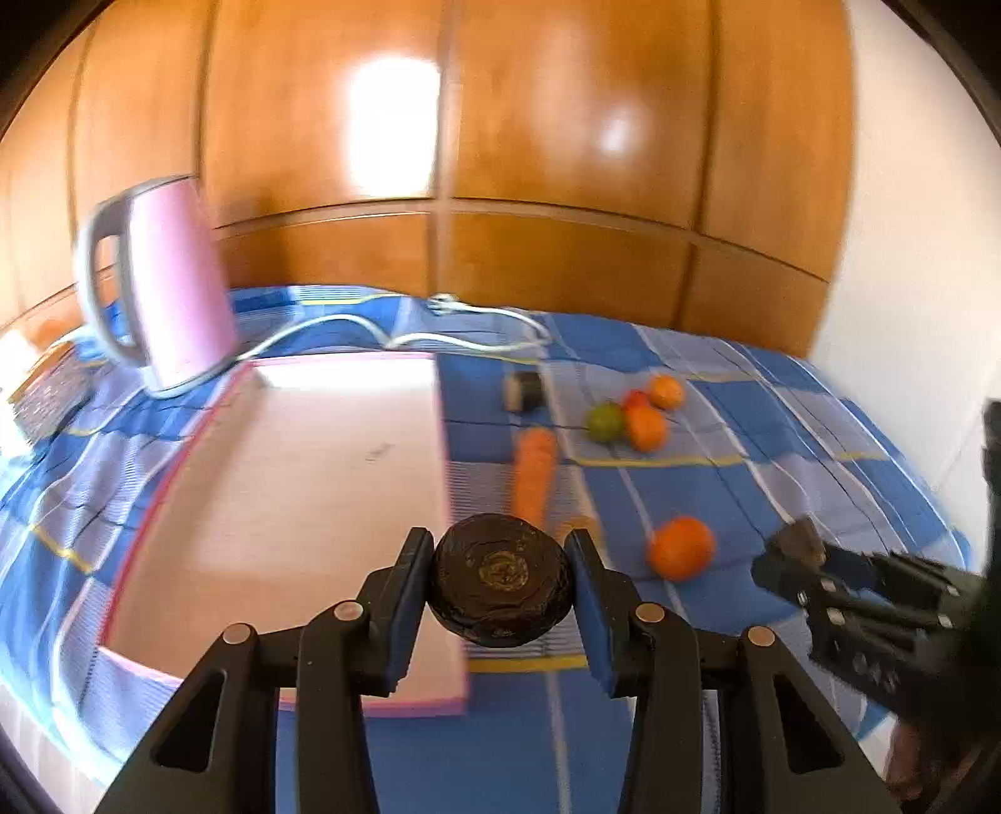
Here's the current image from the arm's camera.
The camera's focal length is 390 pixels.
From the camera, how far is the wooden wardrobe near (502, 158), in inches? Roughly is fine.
Roughly 16 in.

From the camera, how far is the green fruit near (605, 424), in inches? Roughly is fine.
Roughly 12 in.

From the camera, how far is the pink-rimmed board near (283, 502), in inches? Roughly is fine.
Roughly 9 in.

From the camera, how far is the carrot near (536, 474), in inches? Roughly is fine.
Roughly 10 in.

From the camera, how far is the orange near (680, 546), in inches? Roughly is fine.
Roughly 7 in.

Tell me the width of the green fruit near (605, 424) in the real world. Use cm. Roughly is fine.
Roughly 3 cm.

